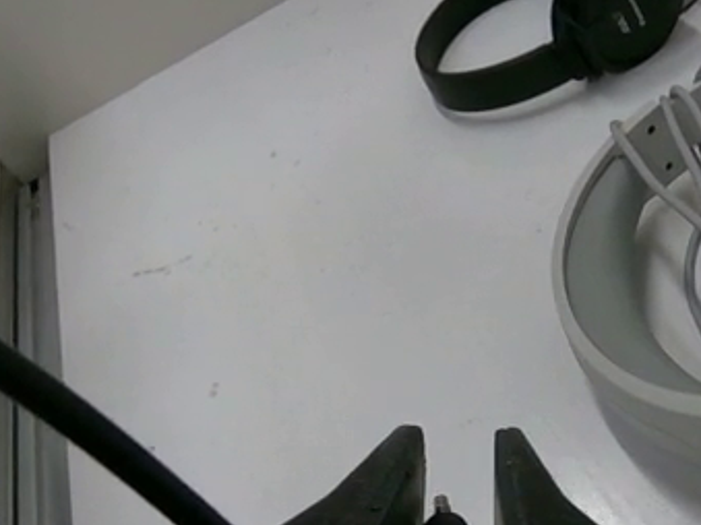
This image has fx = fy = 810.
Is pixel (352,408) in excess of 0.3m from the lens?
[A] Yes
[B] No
A

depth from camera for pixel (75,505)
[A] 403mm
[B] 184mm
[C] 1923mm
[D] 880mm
A

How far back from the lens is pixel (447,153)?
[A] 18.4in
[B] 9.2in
A

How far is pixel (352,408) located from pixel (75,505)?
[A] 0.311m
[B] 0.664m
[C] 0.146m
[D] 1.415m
C

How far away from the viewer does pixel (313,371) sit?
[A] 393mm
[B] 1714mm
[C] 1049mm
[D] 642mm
A

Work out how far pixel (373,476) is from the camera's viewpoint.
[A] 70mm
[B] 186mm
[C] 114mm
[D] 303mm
C

